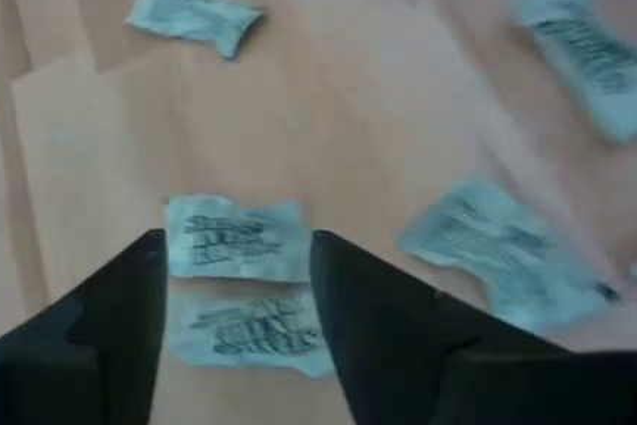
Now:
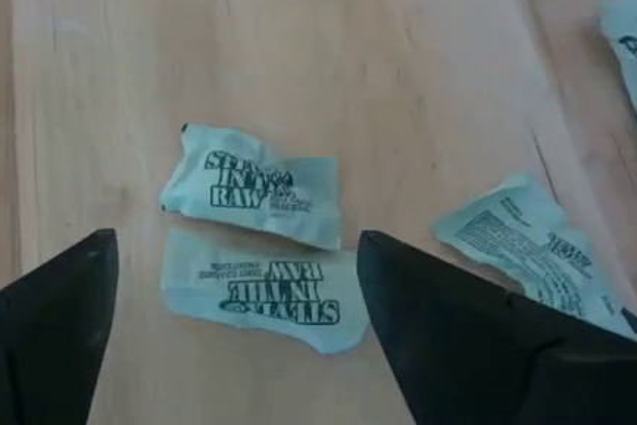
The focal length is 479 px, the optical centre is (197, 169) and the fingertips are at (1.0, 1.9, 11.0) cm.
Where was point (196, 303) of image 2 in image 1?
[196, 352]
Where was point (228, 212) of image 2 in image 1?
[209, 267]
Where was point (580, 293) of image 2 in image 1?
[541, 277]
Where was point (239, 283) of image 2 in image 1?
[223, 327]
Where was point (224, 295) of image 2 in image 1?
[214, 340]
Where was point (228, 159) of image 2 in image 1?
[202, 221]
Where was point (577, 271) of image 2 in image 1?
[535, 257]
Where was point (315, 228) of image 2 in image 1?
[285, 266]
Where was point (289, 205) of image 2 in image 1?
[258, 250]
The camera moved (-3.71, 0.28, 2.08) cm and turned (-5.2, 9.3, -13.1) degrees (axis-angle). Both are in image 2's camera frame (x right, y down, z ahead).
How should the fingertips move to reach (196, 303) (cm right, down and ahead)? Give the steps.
Same point in image 1: (196, 352)
Lens distortion: small
With the camera's turn undone = (196, 352) rotated by (5.2, -9.3, 13.1) degrees = (83, 293)
Disparity in x = 83 - 196 = -113 px
Pixels from centre = 83 - 197 = -114 px
Depth = (focal length * move right - pixels from centre * move ahead) / disparity = (479 * (-3.71) - (-114) * 2.08) / (-113) = (-1777.09 - (-237.12)) / (-113) = -1539.97 / (-113) = 13.6 cm
Right of the camera = (x - centre x) * depth / focal length = (196 - 197) * 13.6 / 479 = 0.0 cm
Down from the camera = (y - centre y) * depth / focal length = (303 - 169) * 13.6 / 479 = 3.8 cm
From the fingertips = (right, down, depth) - fingertips = (0.0, 3.8, 13.6) - (1.0, 1.9, 11.0) = (-1.0, 1.9, 2.6) cm
If I closed now, would that point be between the fingertips? no
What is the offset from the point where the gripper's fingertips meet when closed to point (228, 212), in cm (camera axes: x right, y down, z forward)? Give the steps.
Same point in image 1: (209, 267)
Lens distortion: small
With the camera's turn undone = (209, 267) rotated by (5.2, -9.3, 13.1) degrees = (114, 215)
Disparity in x = 114 - 228 = -114 px
Pixels from centre = 114 - 197 = -83 px
Depth = (focal length * move right - pixels from centre * move ahead) / disparity = (479 * (-3.71) - (-83) * 2.08) / (-114) = (-1777.09 - (-172.64)) / (-114) = -1604.45 / (-114) = 14.1 cm
Right of the camera = (x - centre x) * depth / focal length = (228 - 197) * 14.1 / 479 = 0.9 cm
Down from the camera = (y - centre y) * depth / focal length = (212 - 169) * 14.1 / 479 = 1.3 cm
From the fingertips = (right, down, depth) - fingertips = (0.9, 1.3, 14.1) - (1.0, 1.9, 11.0) = (-0.1, -0.6, 3.1) cm
If I closed now, would that point be between the fingertips? no
